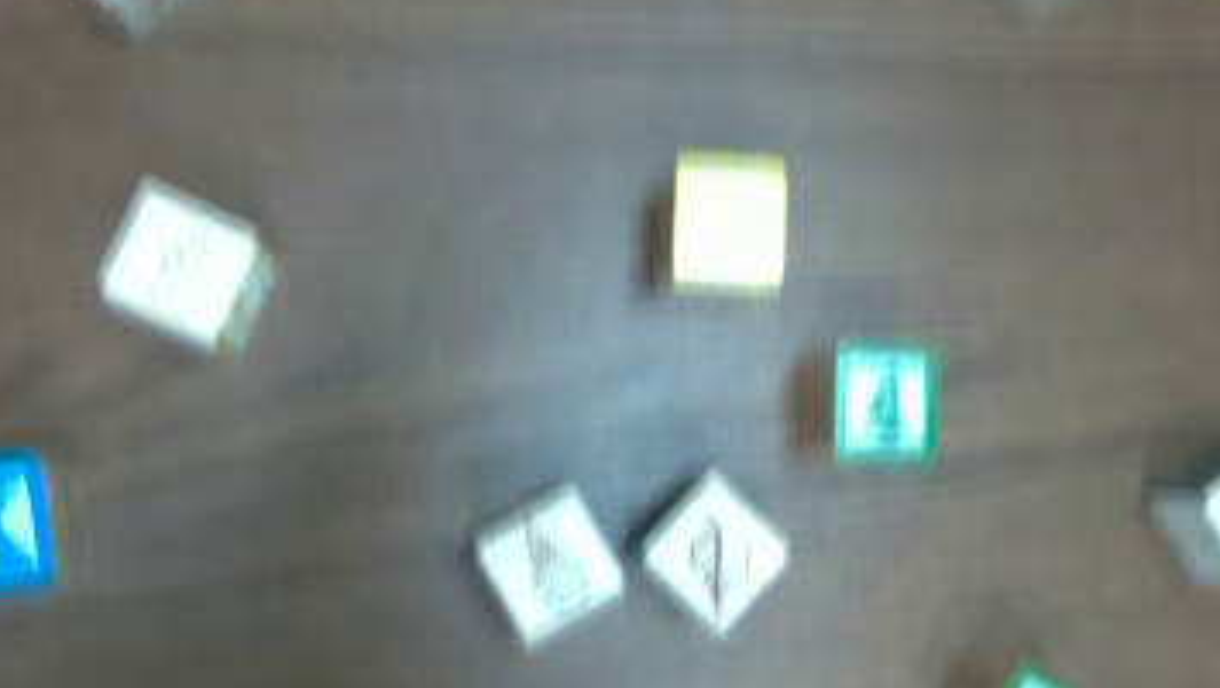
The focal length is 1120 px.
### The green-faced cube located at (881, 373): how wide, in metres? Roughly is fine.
0.03

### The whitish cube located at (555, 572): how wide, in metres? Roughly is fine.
0.03

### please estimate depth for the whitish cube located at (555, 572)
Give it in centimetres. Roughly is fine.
29

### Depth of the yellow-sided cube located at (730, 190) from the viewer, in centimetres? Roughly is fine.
29

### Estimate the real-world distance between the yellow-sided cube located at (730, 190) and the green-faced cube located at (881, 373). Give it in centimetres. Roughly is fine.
6

